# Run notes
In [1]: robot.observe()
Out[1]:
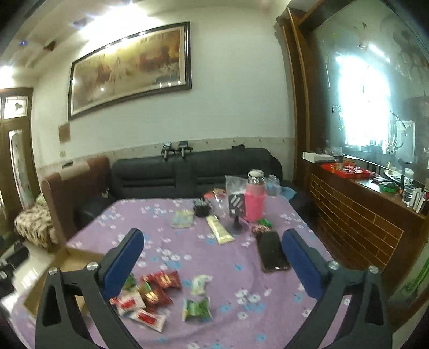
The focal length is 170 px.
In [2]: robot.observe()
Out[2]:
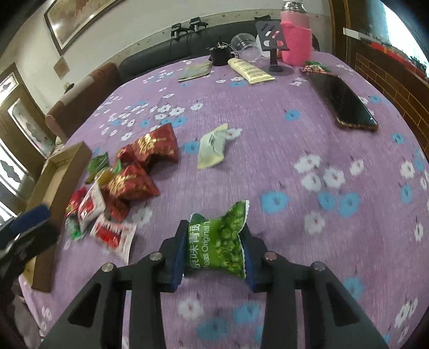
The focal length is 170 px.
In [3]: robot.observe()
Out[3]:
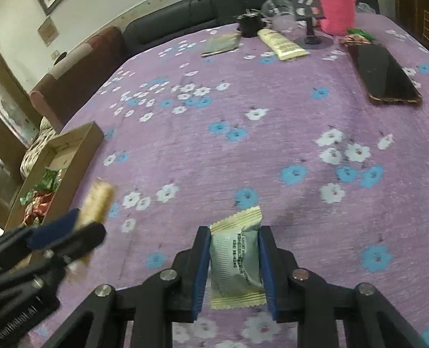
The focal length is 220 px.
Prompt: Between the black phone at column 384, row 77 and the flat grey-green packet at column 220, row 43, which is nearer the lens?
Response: That's the black phone.

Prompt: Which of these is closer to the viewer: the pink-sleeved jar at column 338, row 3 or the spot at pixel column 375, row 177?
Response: The spot at pixel column 375, row 177, it seems.

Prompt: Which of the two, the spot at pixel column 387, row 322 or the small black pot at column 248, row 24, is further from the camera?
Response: I'd go with the small black pot at column 248, row 24.

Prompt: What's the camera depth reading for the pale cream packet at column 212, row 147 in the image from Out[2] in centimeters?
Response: About 16.6 centimeters.

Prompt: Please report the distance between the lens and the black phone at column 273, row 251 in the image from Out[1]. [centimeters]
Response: About 41.3 centimeters.

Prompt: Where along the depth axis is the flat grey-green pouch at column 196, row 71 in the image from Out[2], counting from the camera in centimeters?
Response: Its depth is about 36.3 centimeters.

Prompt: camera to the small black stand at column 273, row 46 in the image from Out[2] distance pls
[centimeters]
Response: 23.8 centimeters or so.

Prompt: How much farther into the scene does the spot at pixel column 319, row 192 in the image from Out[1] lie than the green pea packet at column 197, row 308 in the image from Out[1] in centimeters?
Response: 85.6 centimeters farther.

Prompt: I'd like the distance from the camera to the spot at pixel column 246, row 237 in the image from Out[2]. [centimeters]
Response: 9.4 centimeters, roughly.

